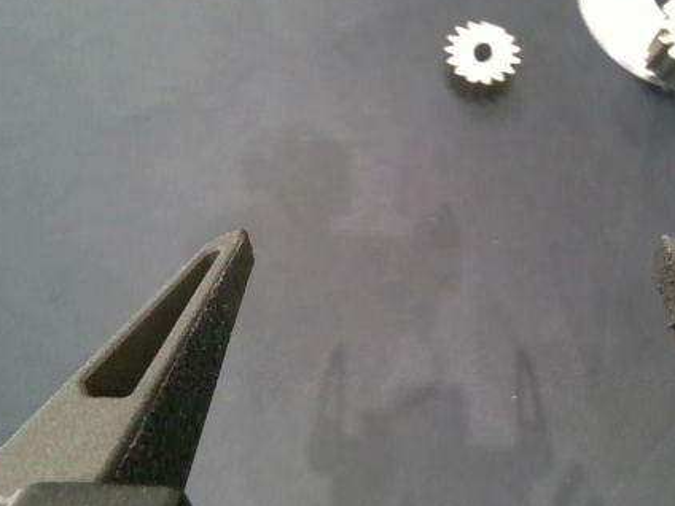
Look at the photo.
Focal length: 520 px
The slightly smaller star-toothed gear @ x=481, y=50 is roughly 4.5 centimetres across.
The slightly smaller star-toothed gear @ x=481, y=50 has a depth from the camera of 31.2 centimetres.
